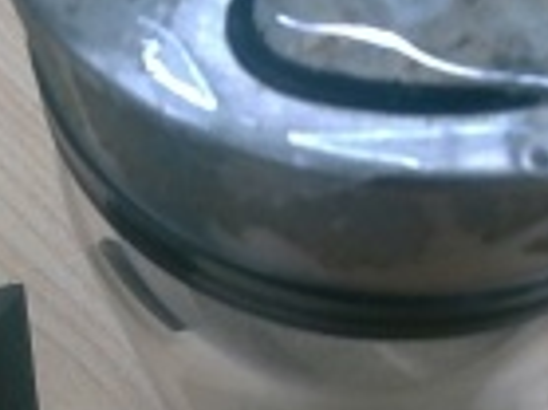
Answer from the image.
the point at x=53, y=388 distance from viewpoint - 146 millimetres
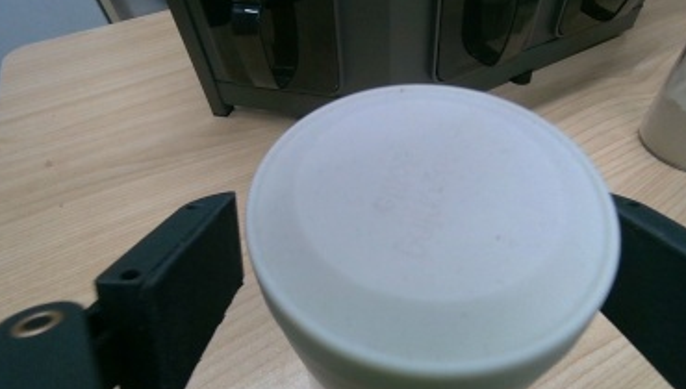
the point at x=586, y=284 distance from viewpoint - 60 millimetres
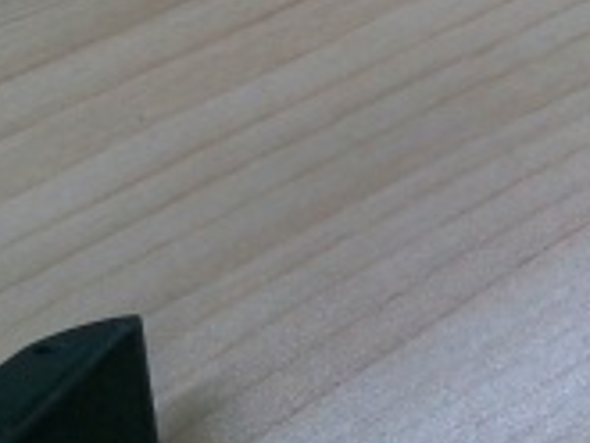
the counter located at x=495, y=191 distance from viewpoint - 106 millimetres
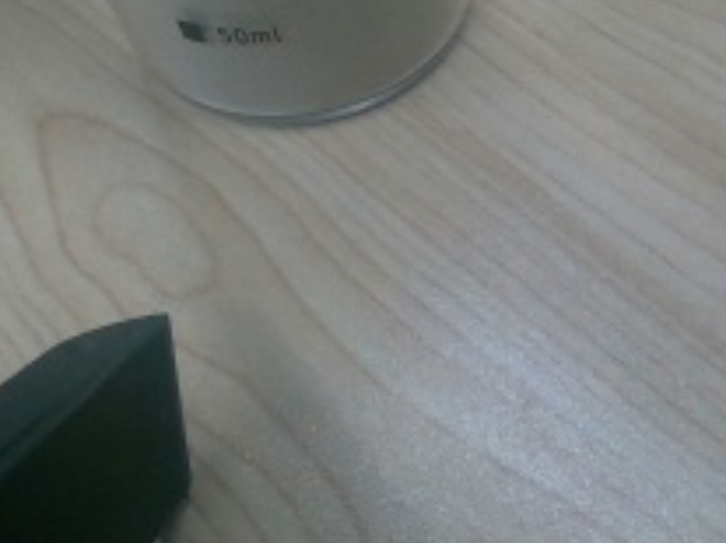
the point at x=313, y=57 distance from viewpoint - 109 millimetres
